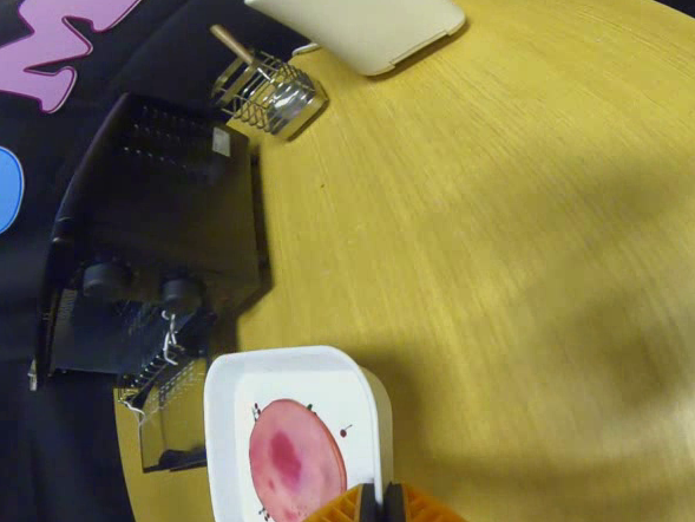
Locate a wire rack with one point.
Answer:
[153,376]

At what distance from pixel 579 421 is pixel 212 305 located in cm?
28.9

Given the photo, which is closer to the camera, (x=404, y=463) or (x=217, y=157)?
(x=404, y=463)

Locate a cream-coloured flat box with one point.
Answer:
(359, 0)

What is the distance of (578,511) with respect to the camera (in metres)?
0.127

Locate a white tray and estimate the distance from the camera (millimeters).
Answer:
(235, 387), 232 millimeters

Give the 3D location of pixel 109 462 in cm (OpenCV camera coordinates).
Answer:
(-69.8, 58.9, 79.0)

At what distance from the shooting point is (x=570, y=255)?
176mm

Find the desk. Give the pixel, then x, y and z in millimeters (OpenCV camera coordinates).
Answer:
[588,281], at (119, 7, 166)

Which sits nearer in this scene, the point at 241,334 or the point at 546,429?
the point at 546,429

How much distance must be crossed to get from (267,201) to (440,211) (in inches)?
8.79

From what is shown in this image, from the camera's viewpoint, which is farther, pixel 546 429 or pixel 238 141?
pixel 238 141

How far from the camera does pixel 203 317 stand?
0.328 metres

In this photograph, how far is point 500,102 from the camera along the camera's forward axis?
0.756 ft

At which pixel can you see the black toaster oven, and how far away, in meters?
[158, 233], 0.275 meters

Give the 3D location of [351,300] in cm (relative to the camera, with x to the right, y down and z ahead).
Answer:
(0.2, 3.2, 27.7)

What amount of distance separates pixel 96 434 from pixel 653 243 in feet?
4.052

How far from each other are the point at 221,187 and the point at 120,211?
0.114 meters

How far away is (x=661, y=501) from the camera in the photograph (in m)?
0.100

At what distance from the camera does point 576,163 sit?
0.185 metres

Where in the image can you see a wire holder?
(267, 96)

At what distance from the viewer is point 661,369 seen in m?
0.127

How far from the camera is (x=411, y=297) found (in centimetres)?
24.2
